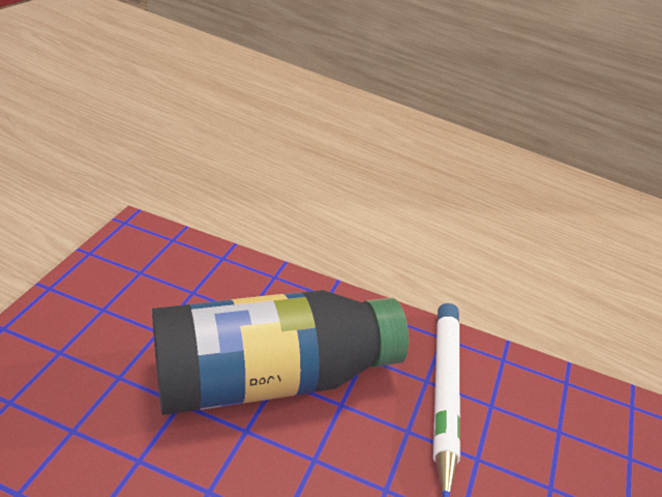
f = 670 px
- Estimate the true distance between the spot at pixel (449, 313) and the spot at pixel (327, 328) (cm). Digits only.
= 8.6
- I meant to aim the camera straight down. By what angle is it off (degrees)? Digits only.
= 51
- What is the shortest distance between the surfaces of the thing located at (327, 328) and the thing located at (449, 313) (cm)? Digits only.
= 1.9
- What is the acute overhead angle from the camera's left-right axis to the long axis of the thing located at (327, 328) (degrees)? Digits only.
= 16
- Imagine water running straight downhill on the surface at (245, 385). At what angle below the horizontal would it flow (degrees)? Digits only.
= 82
